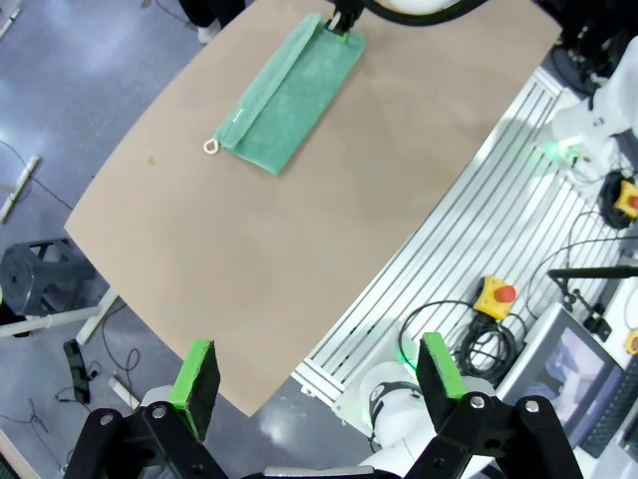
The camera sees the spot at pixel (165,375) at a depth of 61.3 inches.
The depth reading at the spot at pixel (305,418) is 59.9 inches.
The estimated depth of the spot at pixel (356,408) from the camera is 30.3 inches.
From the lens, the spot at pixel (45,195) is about 65.1 inches away.
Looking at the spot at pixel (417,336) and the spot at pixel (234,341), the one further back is the spot at pixel (417,336).
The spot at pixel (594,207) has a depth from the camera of 30.8 inches.
